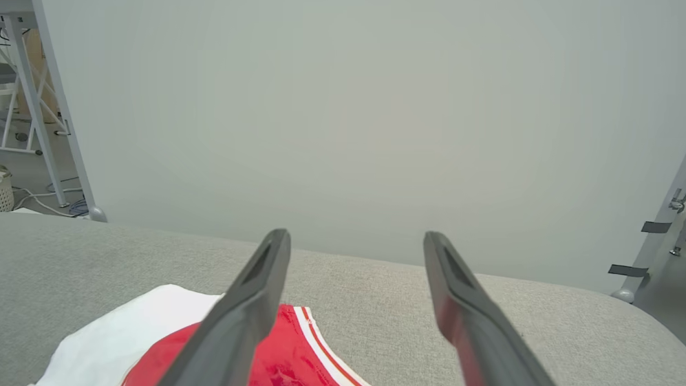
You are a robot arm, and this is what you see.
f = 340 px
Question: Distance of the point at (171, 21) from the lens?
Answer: Approx. 0.611 m

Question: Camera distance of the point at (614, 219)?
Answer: Approx. 0.578 m

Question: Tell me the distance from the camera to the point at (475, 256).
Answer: Approx. 0.658 m

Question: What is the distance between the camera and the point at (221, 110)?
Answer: Approx. 0.657 m

